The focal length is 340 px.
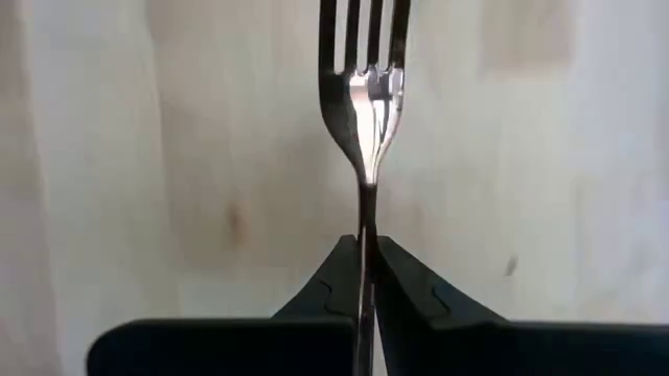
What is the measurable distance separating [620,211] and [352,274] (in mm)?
161

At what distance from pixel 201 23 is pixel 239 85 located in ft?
0.091

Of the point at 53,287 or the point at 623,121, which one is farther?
the point at 623,121

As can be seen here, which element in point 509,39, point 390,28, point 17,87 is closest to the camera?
point 390,28

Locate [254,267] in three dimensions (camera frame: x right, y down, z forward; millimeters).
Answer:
(-34, 32, 140)

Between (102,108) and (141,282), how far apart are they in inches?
2.74

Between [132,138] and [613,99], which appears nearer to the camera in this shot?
[132,138]

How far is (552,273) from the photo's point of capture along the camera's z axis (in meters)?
0.160

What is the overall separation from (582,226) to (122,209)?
0.204 meters

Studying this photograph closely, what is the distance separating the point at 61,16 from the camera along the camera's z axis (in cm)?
12.5

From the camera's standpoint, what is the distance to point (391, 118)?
3.80 inches

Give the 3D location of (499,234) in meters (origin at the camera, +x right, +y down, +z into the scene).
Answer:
(0.075, 0.020, 0.155)

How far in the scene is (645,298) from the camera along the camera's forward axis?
168 millimetres

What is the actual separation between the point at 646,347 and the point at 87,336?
16.8 cm

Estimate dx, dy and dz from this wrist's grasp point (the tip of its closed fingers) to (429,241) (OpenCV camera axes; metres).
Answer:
(0.031, 0.005, 0.041)

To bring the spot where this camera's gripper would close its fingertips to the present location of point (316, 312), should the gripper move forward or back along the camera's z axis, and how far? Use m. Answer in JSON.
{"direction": "back", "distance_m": 0.050}

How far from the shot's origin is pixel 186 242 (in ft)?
0.445

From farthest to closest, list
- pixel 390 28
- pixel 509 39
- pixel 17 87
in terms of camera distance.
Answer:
pixel 509 39, pixel 17 87, pixel 390 28

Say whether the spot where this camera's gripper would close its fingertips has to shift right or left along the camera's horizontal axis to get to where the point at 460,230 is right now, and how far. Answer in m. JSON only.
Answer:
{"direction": "right", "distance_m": 0.046}

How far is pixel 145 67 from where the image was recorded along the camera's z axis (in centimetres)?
13.0

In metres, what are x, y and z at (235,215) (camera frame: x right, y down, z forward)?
(-0.041, 0.010, 0.138)

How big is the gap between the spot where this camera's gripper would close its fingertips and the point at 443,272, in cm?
6.0

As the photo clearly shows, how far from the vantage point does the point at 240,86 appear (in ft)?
0.444

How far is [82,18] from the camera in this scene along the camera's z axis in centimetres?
12.6

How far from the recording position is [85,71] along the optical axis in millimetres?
127

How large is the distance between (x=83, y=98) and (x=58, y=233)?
5.3 centimetres

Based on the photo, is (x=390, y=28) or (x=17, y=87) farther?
(x=17, y=87)
